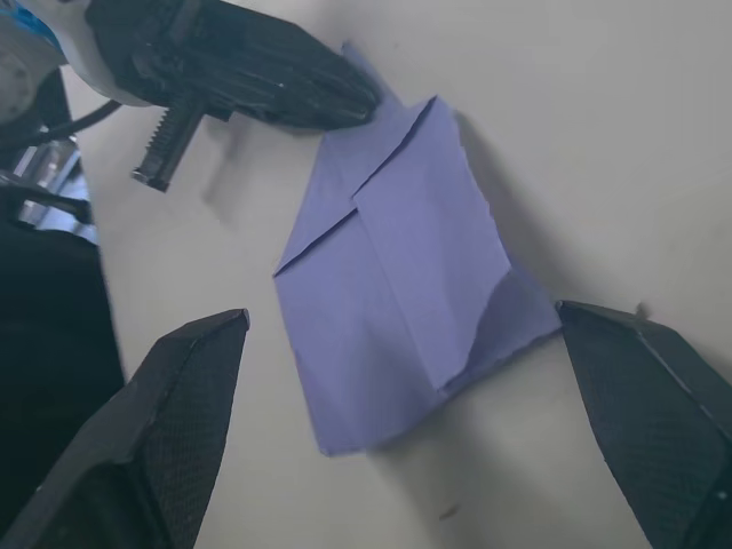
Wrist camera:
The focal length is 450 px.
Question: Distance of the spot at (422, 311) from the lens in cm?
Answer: 11.6

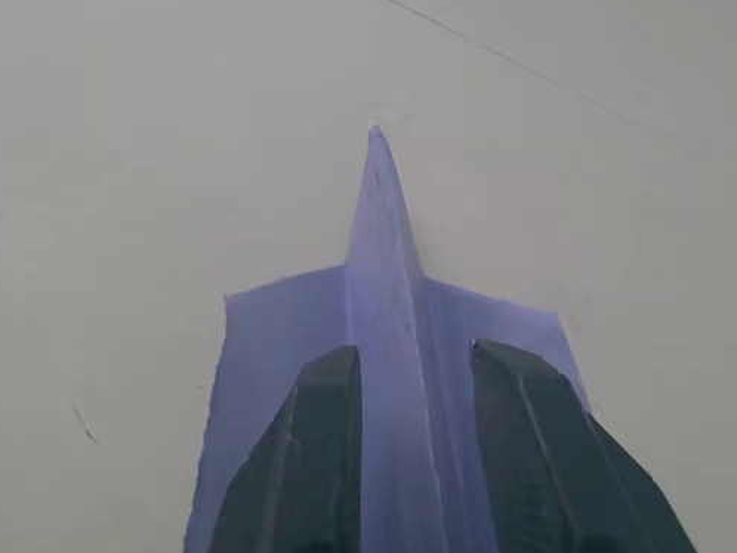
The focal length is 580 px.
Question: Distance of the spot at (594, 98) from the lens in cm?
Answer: 24.6

